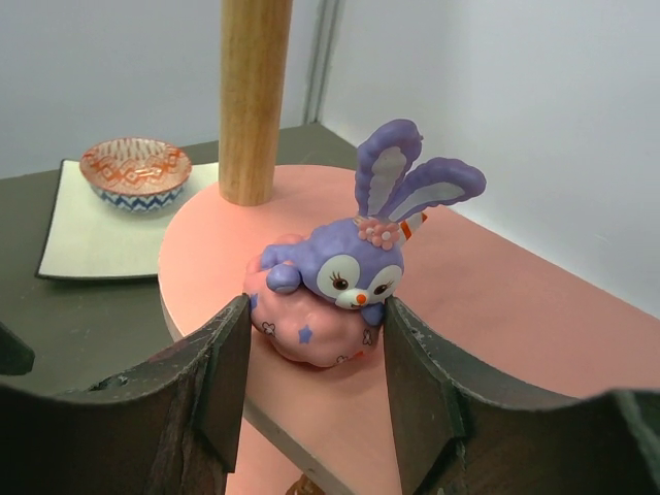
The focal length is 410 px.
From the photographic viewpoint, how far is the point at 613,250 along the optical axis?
53.5 centimetres

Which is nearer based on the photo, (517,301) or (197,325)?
(197,325)

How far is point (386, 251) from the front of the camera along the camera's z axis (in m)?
0.125

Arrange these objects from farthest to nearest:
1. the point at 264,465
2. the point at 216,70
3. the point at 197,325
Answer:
the point at 216,70
the point at 264,465
the point at 197,325

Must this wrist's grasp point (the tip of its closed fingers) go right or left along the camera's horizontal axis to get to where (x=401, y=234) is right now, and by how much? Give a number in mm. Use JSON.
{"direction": "right", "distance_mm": 27}

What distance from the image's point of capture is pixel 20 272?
391 mm

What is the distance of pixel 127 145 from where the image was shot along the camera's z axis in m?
0.494

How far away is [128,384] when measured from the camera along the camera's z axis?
0.073 metres

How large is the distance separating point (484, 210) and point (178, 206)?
0.464m

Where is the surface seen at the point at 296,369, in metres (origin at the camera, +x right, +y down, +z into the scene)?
(-0.012, 0.043, 0.147)

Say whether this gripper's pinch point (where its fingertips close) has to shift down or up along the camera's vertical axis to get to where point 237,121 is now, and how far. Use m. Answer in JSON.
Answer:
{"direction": "up", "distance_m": 0.081}

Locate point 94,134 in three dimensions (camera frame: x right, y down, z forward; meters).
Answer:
(-0.341, -0.168, 0.579)

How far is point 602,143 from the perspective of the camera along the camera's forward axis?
0.505 meters

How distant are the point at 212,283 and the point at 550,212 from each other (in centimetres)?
55.3

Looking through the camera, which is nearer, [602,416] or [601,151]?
[602,416]

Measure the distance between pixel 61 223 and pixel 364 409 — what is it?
430mm

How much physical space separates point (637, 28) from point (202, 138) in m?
0.622

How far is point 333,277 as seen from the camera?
0.403 feet

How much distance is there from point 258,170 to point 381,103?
0.583m

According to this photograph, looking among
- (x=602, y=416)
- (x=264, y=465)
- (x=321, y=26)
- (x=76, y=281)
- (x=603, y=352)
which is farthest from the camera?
(x=321, y=26)

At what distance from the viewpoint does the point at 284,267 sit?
12.9 cm

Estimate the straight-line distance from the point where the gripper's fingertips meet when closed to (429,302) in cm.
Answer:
6.3

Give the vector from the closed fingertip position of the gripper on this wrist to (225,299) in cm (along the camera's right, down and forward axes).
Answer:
(-3.9, 0.0, 1.6)

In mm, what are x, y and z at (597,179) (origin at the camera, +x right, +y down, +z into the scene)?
(349, -93, 521)

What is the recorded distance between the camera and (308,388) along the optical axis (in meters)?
0.142

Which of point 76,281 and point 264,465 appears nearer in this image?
point 264,465

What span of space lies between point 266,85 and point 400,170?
100mm
